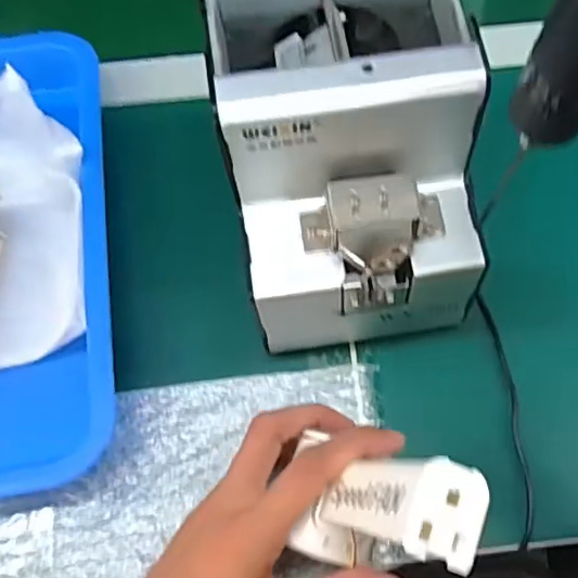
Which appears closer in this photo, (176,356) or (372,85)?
(372,85)

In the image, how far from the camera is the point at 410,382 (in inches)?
14.41

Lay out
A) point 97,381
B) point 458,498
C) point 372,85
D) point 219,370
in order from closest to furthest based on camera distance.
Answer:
point 458,498 < point 372,85 < point 97,381 < point 219,370

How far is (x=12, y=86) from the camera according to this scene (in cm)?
45.4

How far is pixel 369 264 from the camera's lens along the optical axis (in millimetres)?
320

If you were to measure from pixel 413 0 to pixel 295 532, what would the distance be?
28.1 centimetres

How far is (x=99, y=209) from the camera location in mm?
408

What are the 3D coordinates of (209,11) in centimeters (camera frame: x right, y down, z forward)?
(-3.6, -12.8, 31.6)

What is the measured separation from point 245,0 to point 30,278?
0.215m

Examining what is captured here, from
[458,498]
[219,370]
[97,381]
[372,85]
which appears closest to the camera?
[458,498]

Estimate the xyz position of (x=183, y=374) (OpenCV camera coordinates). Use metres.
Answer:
(-0.065, 0.055, 0.384)

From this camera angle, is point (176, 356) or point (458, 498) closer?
point (458, 498)

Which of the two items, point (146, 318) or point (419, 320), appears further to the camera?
point (146, 318)

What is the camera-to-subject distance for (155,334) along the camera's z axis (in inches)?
15.77

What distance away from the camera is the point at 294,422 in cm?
31.0

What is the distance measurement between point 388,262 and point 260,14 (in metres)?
0.145

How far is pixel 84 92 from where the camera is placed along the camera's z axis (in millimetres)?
459

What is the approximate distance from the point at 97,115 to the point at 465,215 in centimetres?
26.7

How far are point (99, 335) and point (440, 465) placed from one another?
9.10 inches

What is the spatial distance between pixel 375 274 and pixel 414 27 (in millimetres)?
141

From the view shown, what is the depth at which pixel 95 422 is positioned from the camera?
333 mm

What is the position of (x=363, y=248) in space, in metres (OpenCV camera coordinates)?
(0.039, -0.019, 0.319)

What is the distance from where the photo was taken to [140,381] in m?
0.381
